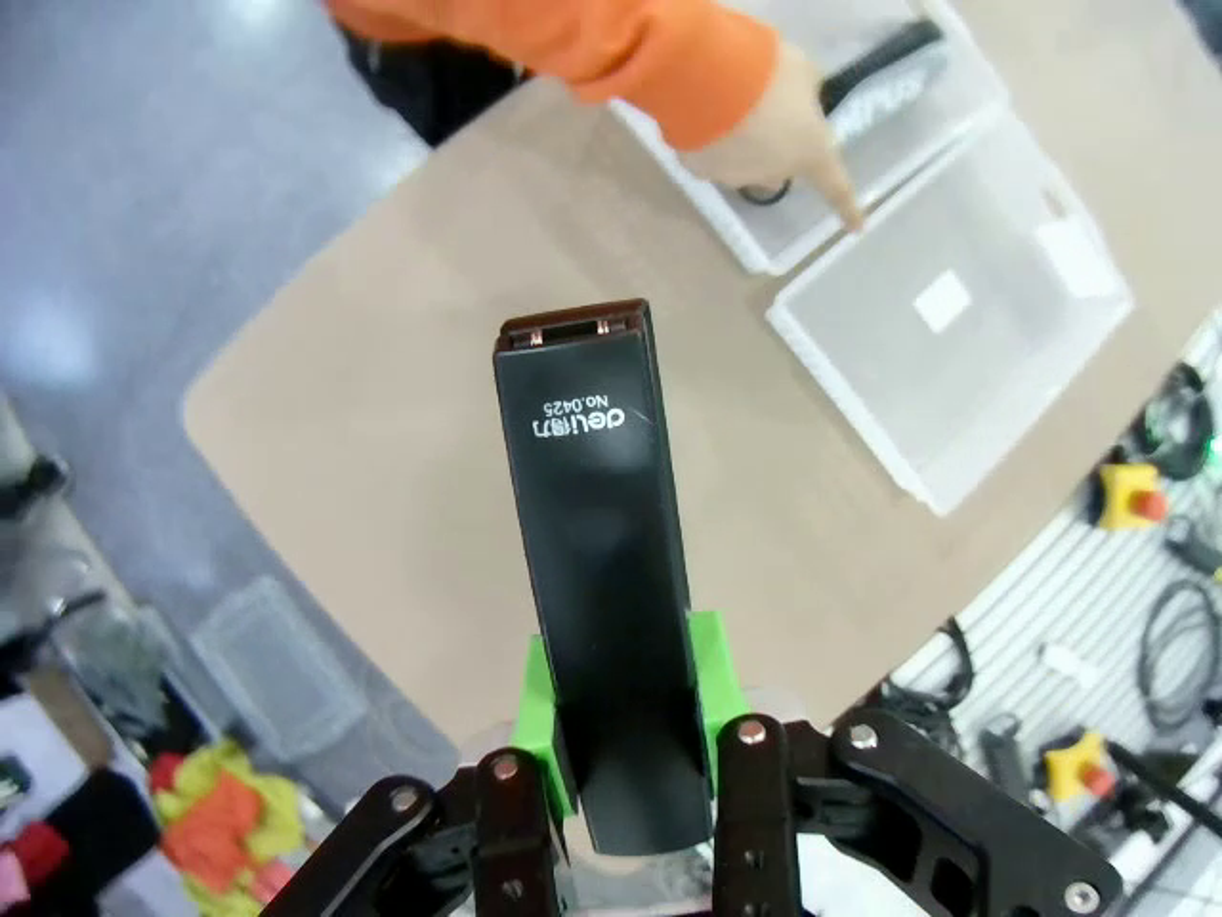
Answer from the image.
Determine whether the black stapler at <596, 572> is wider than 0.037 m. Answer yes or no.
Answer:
No
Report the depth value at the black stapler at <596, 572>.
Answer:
0.117 m
